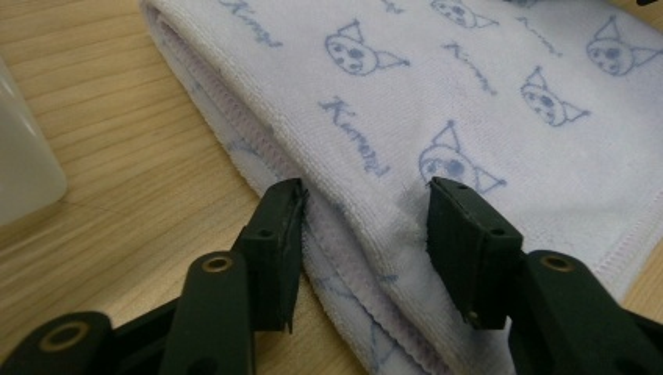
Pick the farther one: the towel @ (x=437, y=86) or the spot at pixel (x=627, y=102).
spot at pixel (x=627, y=102)
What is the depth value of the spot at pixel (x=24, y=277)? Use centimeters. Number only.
8.9
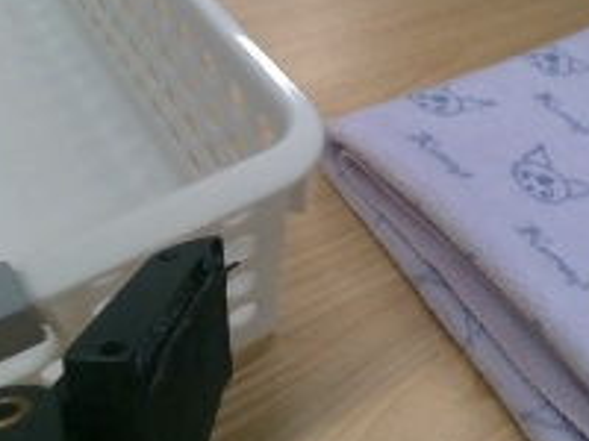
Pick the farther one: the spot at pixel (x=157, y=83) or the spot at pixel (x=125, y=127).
spot at pixel (x=125, y=127)
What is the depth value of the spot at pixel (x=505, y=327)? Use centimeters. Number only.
17.9
